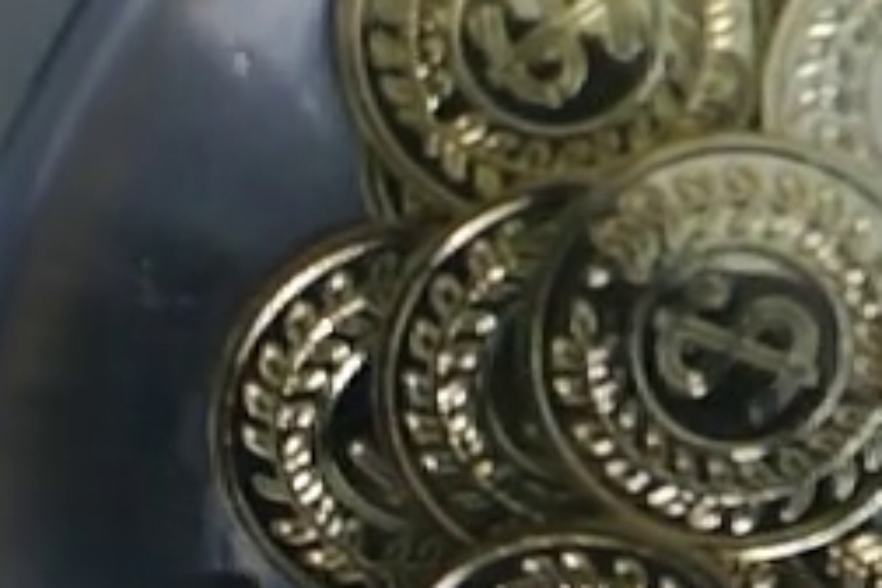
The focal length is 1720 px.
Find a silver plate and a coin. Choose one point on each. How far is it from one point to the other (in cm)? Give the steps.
Silver plate: pixel (180, 152), depth ≈ 13.9 cm
Coin: pixel (740, 330), depth ≈ 13.9 cm
Gap in the image plane ≈ 4.7 cm
Depth gap = 13.9 − 13.9 = 0.0 cm
Total distance = √(gap in the image plane² + depth gap²) = √(4.7² + 0.0²) = 4.7 cm
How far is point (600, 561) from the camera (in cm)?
13.9
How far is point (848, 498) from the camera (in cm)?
14.0
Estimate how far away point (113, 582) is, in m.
0.142
